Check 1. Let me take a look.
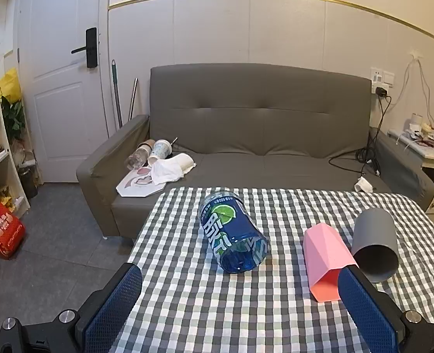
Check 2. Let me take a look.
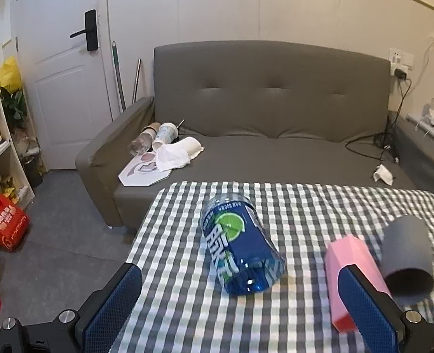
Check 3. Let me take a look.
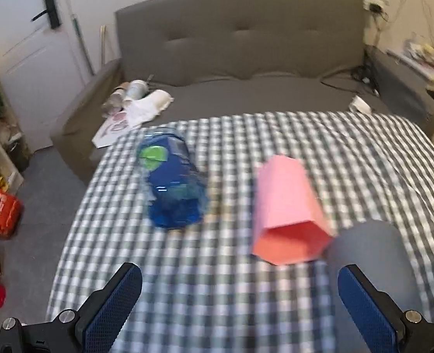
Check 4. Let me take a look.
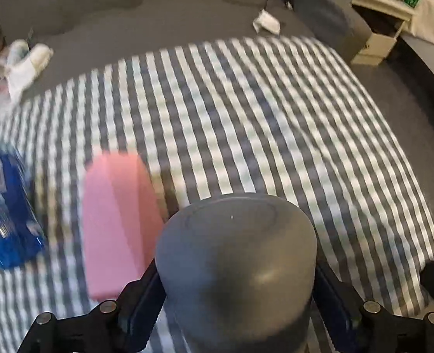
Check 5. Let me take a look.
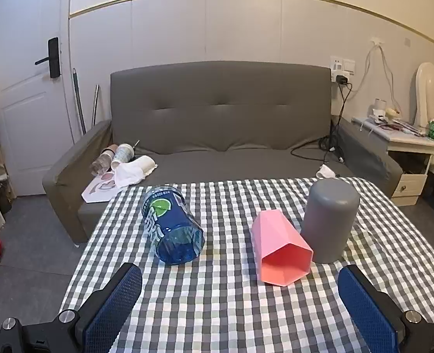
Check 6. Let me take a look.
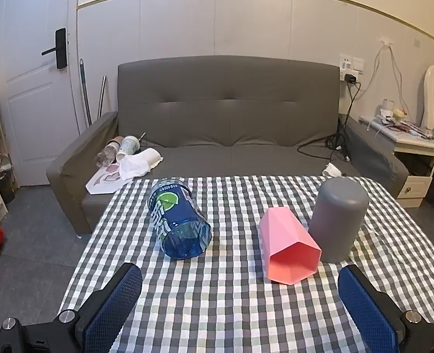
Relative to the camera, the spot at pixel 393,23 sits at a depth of 37 in.
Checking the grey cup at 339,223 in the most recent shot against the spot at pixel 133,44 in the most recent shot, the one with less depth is the grey cup at 339,223 in the most recent shot.
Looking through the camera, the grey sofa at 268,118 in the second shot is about 42 in away.
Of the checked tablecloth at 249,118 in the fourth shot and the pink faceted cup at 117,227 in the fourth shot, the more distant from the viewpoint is the checked tablecloth.
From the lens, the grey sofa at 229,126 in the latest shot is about 46 in away.
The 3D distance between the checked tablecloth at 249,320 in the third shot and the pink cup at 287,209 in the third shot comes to 4 in.
